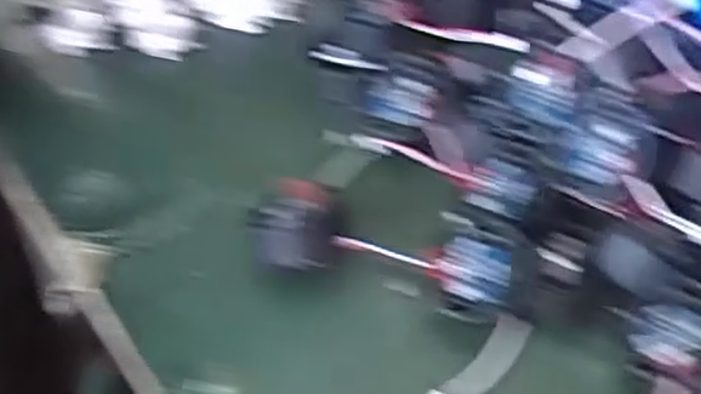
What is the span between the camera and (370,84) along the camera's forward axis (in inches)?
21.96

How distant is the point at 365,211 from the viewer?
0.520 metres

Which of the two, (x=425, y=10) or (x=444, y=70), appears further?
(x=425, y=10)

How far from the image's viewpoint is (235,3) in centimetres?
66.2

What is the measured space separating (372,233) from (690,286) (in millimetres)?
178

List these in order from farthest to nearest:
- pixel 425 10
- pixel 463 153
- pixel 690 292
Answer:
pixel 425 10
pixel 463 153
pixel 690 292

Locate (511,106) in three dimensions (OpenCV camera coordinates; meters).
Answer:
(0.092, -0.052, 0.514)

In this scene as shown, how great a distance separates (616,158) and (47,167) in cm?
35.2

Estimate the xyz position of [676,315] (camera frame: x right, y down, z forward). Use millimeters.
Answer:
(152, 56, 414)

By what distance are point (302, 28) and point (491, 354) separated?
0.316 metres

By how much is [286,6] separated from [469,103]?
193 mm

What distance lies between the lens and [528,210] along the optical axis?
18.35 inches

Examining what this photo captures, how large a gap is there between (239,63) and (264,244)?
8.48 inches

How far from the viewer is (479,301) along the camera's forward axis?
445 millimetres

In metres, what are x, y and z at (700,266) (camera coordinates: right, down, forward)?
(0.171, 0.034, 0.432)

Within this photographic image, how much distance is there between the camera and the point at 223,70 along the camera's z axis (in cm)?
64.0

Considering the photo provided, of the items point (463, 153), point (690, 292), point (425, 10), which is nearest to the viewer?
point (690, 292)

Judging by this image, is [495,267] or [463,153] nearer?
[495,267]

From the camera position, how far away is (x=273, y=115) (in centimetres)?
63.4

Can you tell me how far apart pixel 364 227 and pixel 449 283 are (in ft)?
0.277

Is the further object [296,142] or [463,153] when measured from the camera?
[296,142]

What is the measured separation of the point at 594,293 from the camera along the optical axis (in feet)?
1.461

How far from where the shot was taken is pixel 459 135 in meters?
0.531
